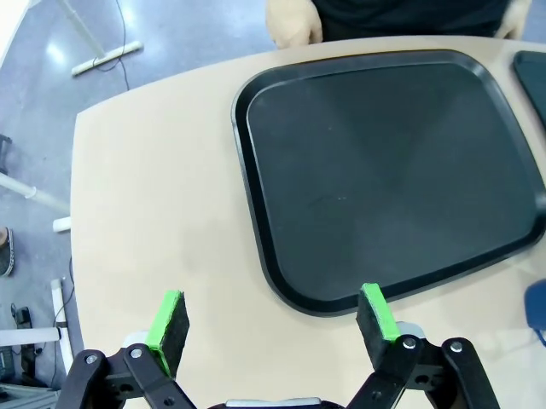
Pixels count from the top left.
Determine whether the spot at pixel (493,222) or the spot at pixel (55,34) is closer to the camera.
The spot at pixel (493,222) is closer to the camera.

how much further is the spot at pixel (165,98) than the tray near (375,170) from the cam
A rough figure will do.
About 5 centimetres further away.

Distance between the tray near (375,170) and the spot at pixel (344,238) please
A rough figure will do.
I'd say 8 centimetres.

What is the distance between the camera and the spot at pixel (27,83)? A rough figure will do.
Around 156 centimetres.

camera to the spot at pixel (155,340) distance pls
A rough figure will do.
Roughly 10 centimetres from the viewpoint.

